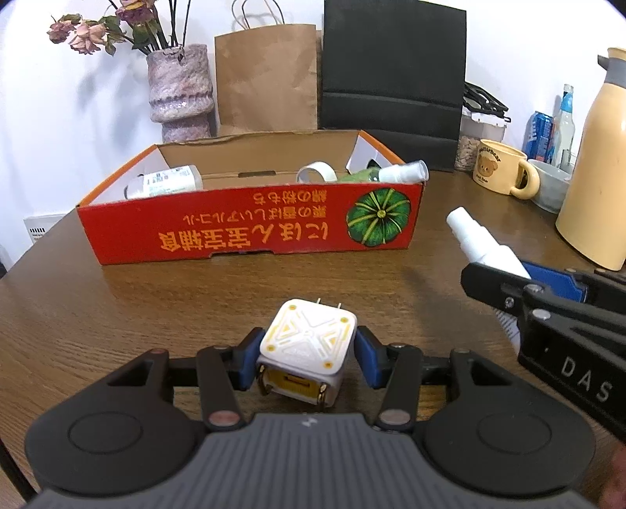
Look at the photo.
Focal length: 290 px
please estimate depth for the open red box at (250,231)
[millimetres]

~249 mm

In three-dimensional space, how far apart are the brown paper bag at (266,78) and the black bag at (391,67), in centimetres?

~22.9 cm

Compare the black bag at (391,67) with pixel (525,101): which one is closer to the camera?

The black bag at (391,67)

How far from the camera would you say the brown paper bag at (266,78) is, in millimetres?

~465 mm

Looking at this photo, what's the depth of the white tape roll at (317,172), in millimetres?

~350 mm

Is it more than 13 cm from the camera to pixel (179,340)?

Yes

